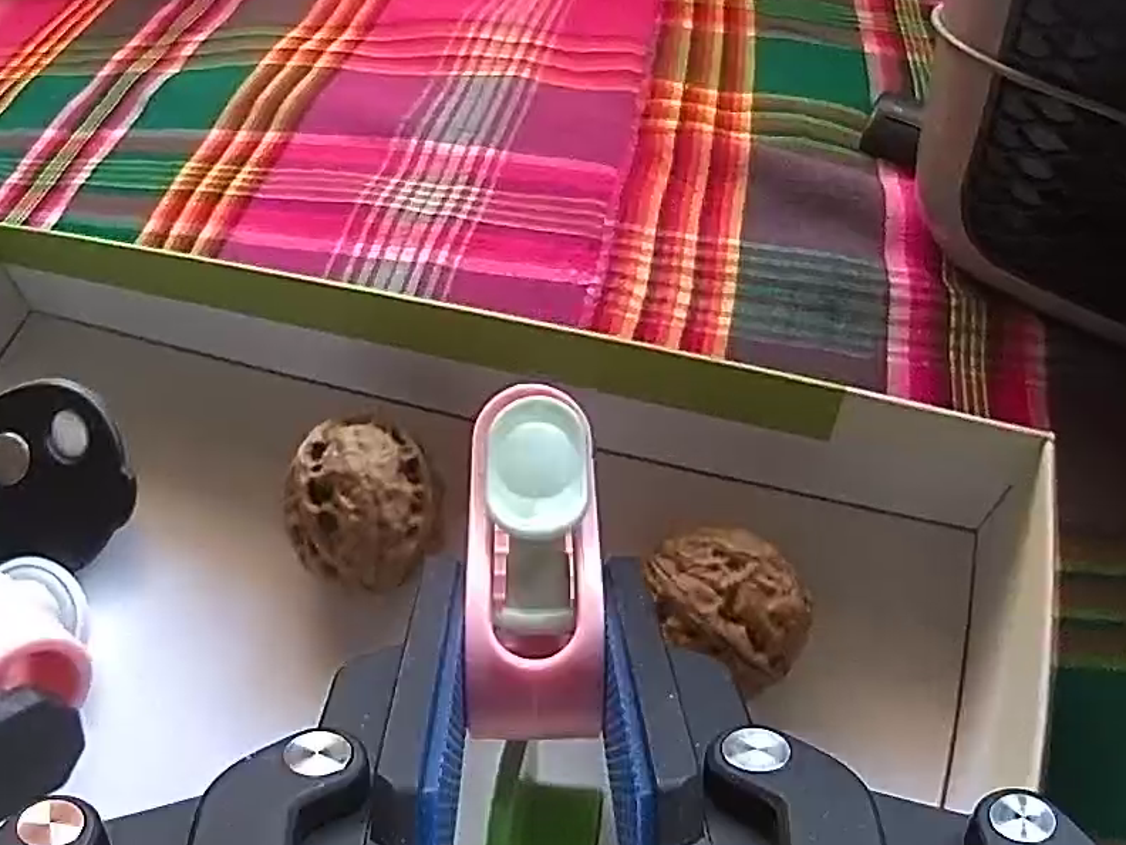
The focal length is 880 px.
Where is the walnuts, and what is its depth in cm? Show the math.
Pixel: (363, 500)
Edges: (362, 416), (362, 591)
Size in the image = 591 - 416 = 175 px
True size ≈ 3.0 cm
Distance from the camera = focal length · true size / size in the image = 880 · 3.0 / 175 = 15.1 cm
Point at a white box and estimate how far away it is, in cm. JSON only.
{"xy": [1014, 535], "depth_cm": 12.9}
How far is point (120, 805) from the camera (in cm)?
13.5
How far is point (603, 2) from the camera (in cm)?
27.8
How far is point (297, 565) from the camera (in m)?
0.162
